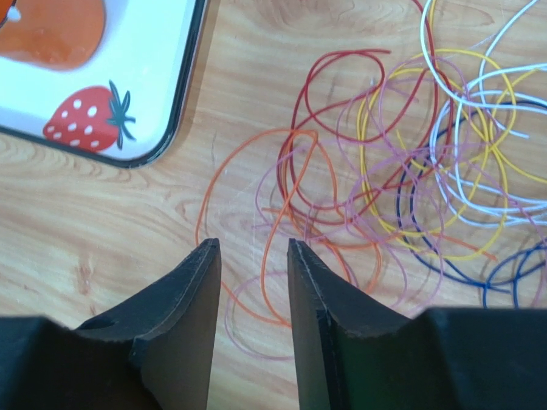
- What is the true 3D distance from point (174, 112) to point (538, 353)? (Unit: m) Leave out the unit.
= 0.286
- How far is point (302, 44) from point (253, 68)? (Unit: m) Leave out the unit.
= 0.040
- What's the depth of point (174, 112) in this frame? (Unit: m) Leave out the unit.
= 0.290
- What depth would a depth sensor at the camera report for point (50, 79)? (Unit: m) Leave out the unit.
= 0.329
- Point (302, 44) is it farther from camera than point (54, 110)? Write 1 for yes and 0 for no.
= 0
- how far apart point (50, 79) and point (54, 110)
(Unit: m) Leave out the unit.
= 0.028
